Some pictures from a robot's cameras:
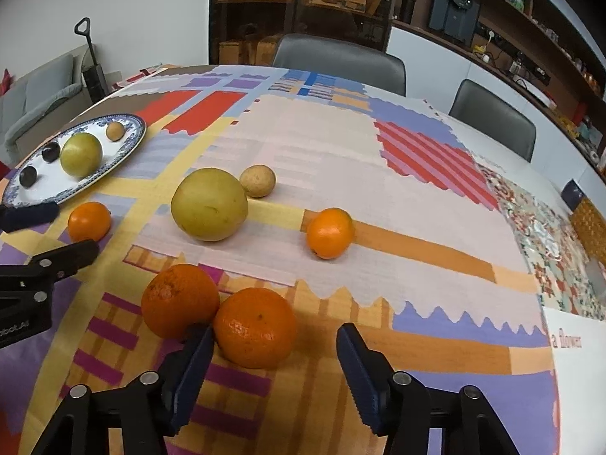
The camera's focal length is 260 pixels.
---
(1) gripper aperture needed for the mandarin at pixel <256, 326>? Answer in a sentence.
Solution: The width of the mandarin at pixel <256, 326> is 0.038 m.
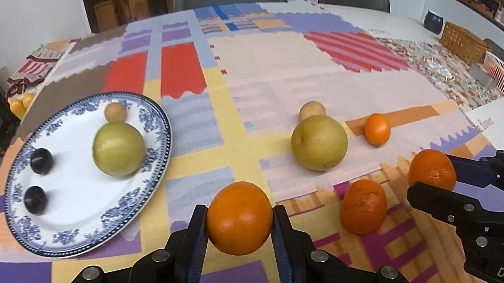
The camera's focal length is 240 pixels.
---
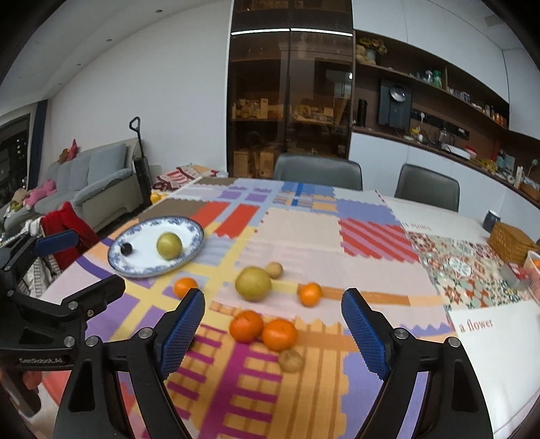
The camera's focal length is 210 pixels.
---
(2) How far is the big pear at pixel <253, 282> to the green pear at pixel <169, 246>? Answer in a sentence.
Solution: The actual distance between the big pear at pixel <253, 282> and the green pear at pixel <169, 246> is close to 0.172 m.
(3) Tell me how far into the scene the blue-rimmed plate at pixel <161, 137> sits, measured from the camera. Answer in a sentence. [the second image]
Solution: From the look of it, the blue-rimmed plate at pixel <161, 137> is 0.222 m from the camera.
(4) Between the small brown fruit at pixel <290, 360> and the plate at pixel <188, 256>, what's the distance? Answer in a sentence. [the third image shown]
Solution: The plate at pixel <188, 256> lies at a distance from the small brown fruit at pixel <290, 360> of about 0.248 m.
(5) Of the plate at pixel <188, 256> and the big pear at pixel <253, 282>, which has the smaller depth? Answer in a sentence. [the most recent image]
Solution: Between the plate at pixel <188, 256> and the big pear at pixel <253, 282>, the one that comes first in depth is the big pear.
